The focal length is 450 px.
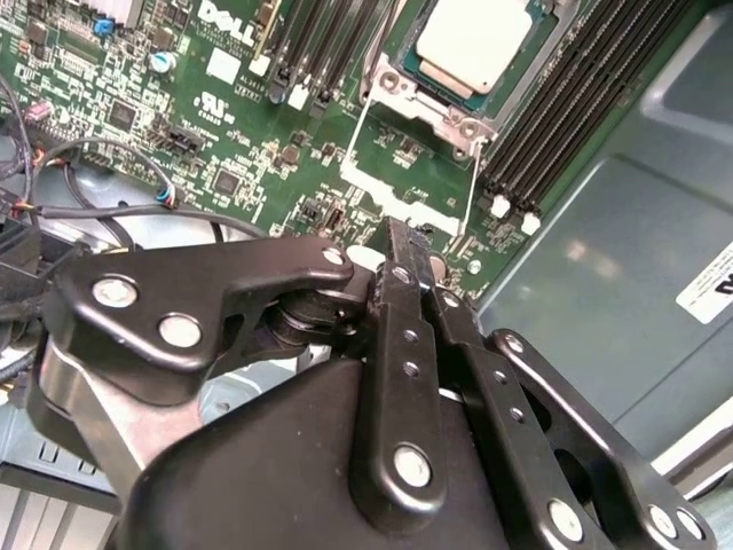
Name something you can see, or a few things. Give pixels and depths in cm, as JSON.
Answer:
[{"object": "case wall", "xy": [597, 264], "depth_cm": 20.7}, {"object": "white label", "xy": [711, 281], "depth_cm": 15.3}, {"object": "cpu cover", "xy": [373, 185], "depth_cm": 24.4}]

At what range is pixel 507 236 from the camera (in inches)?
10.30

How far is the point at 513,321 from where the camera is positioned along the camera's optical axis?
24.6 cm

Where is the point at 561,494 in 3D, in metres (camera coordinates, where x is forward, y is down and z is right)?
(0.071, 0.035, 0.031)

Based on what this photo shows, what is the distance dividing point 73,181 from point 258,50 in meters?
0.12

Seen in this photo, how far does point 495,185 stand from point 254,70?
129 mm

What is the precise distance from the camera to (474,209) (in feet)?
0.83

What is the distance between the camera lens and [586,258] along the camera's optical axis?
8.45 inches

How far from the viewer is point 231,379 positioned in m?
0.20

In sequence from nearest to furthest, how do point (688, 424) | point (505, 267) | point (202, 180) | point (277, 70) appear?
point (688, 424)
point (277, 70)
point (202, 180)
point (505, 267)

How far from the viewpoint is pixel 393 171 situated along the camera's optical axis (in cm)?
24.1

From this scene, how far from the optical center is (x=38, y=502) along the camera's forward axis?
0.39m

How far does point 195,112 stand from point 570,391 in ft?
0.68

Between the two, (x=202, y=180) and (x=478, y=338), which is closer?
(x=478, y=338)

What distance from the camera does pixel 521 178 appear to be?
24.3 centimetres

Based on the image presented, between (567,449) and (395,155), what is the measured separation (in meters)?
0.17

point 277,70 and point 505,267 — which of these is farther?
point 505,267

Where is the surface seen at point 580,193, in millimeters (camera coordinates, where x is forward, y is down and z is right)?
(241, -43, 115)
